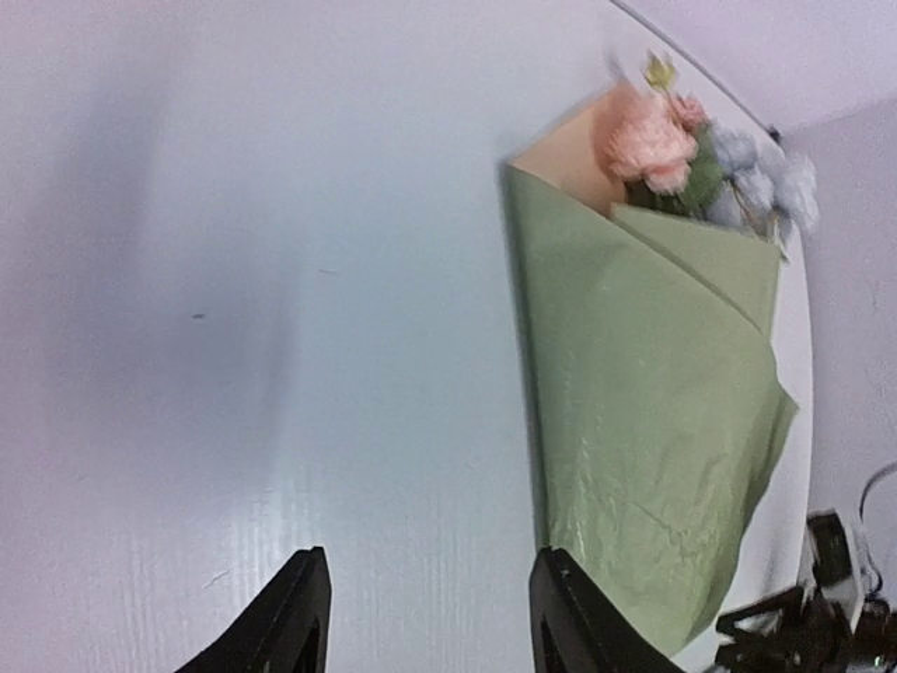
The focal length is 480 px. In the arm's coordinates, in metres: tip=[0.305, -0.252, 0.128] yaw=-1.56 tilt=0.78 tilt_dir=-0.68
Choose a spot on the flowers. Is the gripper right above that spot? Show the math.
Flowers: at (659, 140)
Spot straight below the gripper: (287, 475)
Offset right in the picture ≈ 0.231 m
Offset up in the picture ≈ 0.211 m
Picture right, in the arm's axes = (cos(yaw), sin(yaw)) = (cos(-1.56), sin(-1.56)) = (0.011, -1.000)
Picture up, in the arm's axes = (-sin(yaw), cos(yaw)) = (1.000, 0.011)
Move = offset right × picture right + offset up × picture up = 0.231 × (0.011, -1.000) + 0.211 × (1.000, 0.011) = (0.214, -0.229) m
New position = tip + move = (0.305, -0.252) + (0.214, -0.229) = (0.519, -0.481) m
Distance to move = √(0.214² + (-0.229)²) = 0.313 m
Lined up (within 0.02 m)? 0.313 ≥ 0.02, so no
